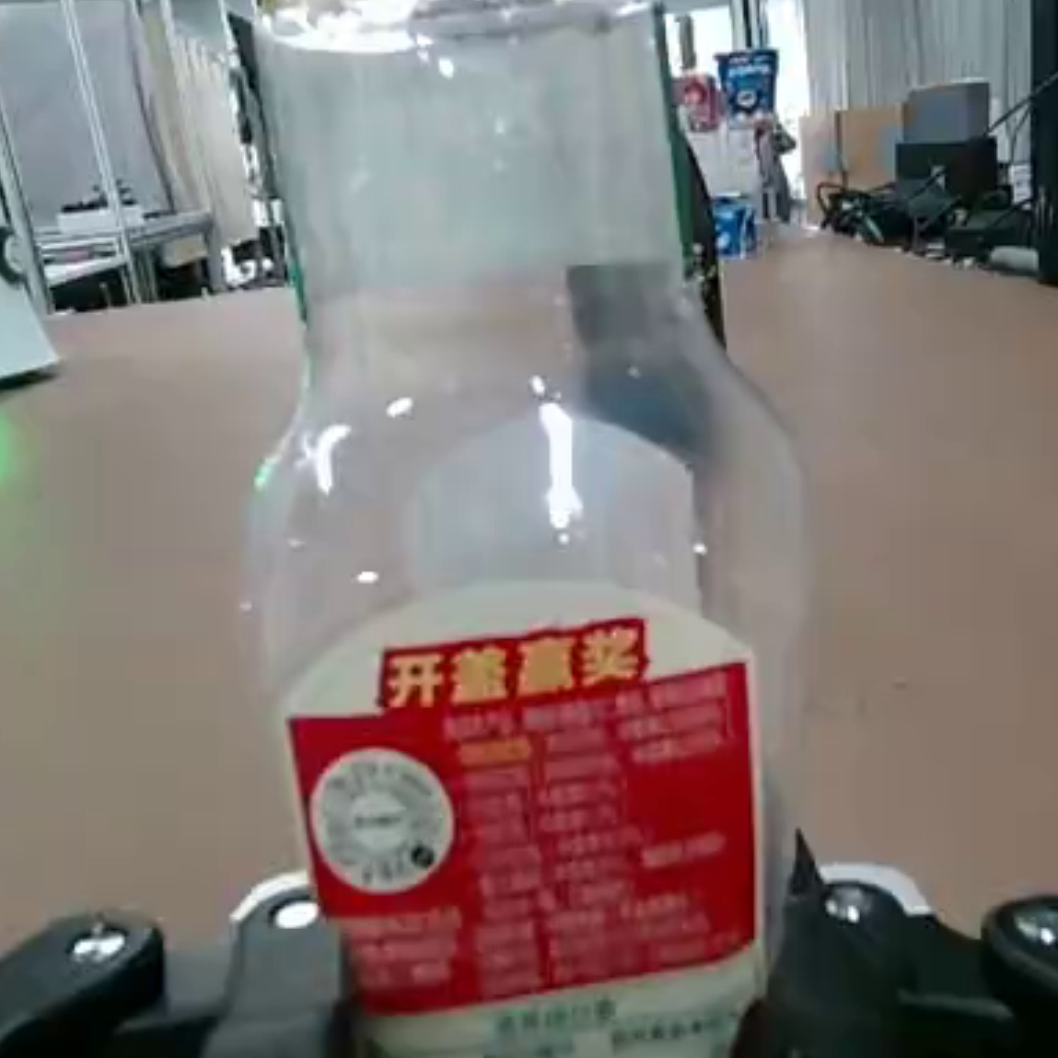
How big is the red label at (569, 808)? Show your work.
Physical span: about 4.0 cm
Edges: (311, 845), (751, 783)
Span in the image = sqrt((751 - 311)^2 + (845 - 783)^2) = 444 px
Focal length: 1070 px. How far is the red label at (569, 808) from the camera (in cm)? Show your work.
Distance = focal length * physical span / span in the image = 1070 * 4.0 / 444 = 9.6 cm
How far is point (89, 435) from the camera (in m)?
0.782
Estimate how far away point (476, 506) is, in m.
0.096
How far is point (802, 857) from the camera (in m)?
0.116
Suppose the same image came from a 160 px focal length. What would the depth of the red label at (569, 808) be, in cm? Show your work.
Distance = focal length * physical span / span in the image = 160 * 4.0 / 444 = 1.4 cm
